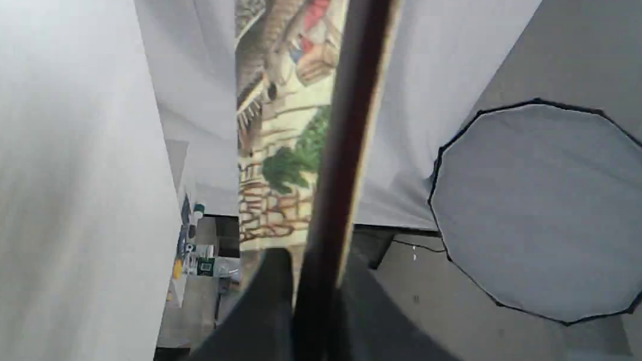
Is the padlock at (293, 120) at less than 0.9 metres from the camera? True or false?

Not in the image.

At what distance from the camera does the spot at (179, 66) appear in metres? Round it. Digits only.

1.5

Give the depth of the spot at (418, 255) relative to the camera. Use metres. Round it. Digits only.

5.0

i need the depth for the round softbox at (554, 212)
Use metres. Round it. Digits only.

2.0

